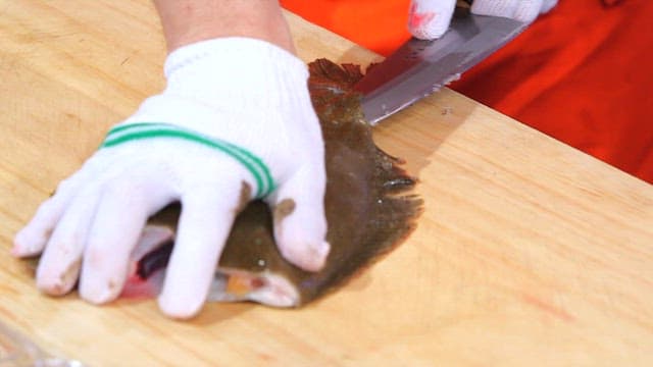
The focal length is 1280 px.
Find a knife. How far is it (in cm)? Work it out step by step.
Pixel: (432, 63)
Endpoints: (362, 104), (523, 22)
Span in pixels = sqrt((523 - 362)**2 + (104 - 22)**2) = 181 px
Actual span ~ 11.4 cm
Distance from the camera = focal length * actual span / span in pixels = 1280 * 11.4 / 181 = 80.6 cm
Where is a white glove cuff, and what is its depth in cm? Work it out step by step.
Pixel: (237, 74)
Endpoints: (164, 68), (306, 80)
Span in pixels = sqrt((306 - 164)**2 + (80 - 68)**2) = 143 px
Actual span ~ 7.7 cm
Distance from the camera = focal length * actual span / span in pixels = 1280 * 7.7 / 143 = 68.9 cm
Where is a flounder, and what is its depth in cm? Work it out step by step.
Pixel: (347, 206)
Endpoints: (212, 300), (380, 149)
Span in pixels = sqrt((380 - 212)**2 + (300 - 149)**2) = 226 px
Actual span ~ 12.3 cm
Distance from the camera = focal length * actual span / span in pixels = 1280 * 12.3 / 226 = 69.7 cm
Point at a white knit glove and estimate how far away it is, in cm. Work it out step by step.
Pixel: (197, 166)
Endpoints: (38, 282), (307, 96)
Span in pixels = sqrt((307 - 38)**2 + (282 - 96)**2) = 327 px
Actual span ~ 16.8 cm
Distance from the camera = focal length * actual span / span in pixels = 1280 * 16.8 / 327 = 65.8 cm
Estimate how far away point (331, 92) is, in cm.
77.8
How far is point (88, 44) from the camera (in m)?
0.841
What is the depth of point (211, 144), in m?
0.654
